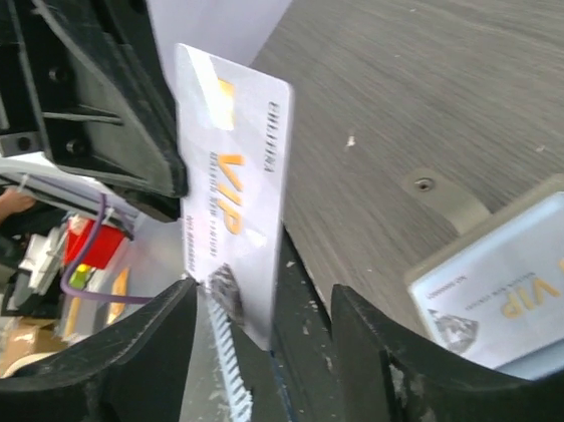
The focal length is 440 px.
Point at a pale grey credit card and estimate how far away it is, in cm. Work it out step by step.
Pixel: (530, 286)
Edge pixels: (487, 236), (550, 343)
Apparent span = √((550 - 487)² + (343 - 236)²) = 124 px
Actual span ≈ 6.3 cm
Depth = focal length · actual span / apparent span = 440 · 6.3 / 124 = 22.4 cm
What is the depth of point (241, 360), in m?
0.40
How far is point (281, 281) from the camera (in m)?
0.39
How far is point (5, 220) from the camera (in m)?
1.31
